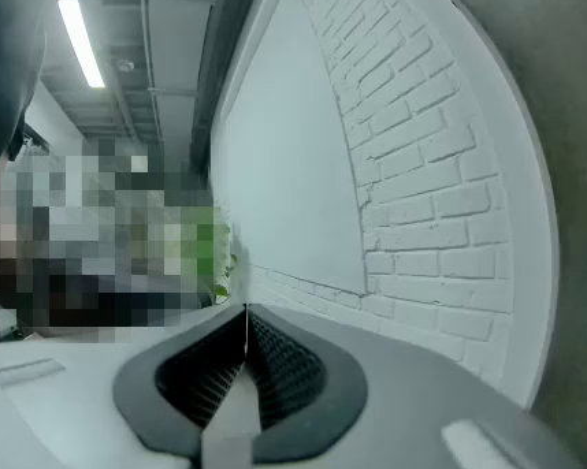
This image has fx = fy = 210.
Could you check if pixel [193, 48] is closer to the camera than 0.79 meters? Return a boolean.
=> false
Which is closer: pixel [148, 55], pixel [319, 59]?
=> Pixel [319, 59] is closer to the camera.
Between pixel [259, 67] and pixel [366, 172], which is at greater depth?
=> Pixel [259, 67], I'd say.
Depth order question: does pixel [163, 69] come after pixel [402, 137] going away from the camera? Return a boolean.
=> true
